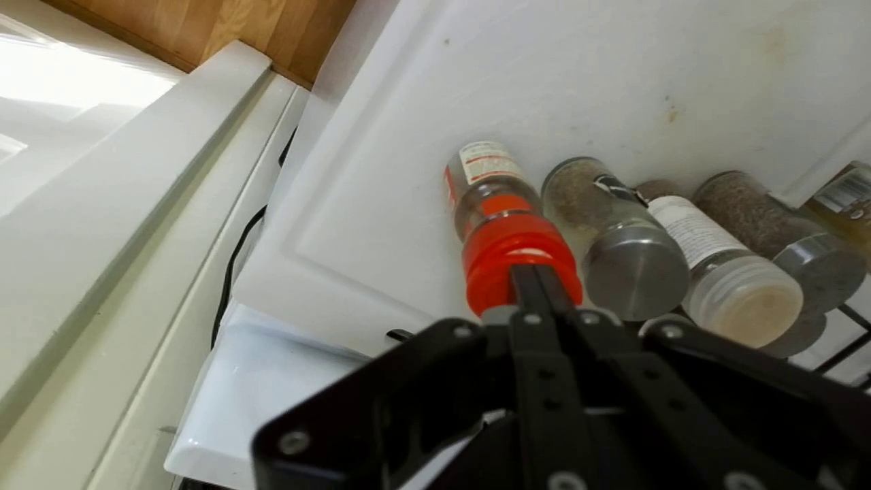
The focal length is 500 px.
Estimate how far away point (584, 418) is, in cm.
8.5
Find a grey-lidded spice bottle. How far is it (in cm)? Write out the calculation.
Position in the image: (778, 233)
Opposite edges: (723, 173), (845, 300)
Span in the image = sqrt((845 - 723)^2 + (300 - 173)^2) = 176 px
Physical span ≈ 9.2 cm
Distance from the camera = focal length * physical span / span in the image = 500 * 9.2 / 176 = 26.1 cm
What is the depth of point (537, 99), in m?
0.268
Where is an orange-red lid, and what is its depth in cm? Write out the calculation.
Position in the image: (518, 239)
Opposite edges: (464, 269), (572, 256)
Span in the image = sqrt((572 - 464)^2 + (269 - 256)^2) = 109 px
Physical span ≈ 3.8 cm
Distance from the camera = focal length * physical span / span in the image = 500 * 3.8 / 109 = 17.4 cm
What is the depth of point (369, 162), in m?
0.280
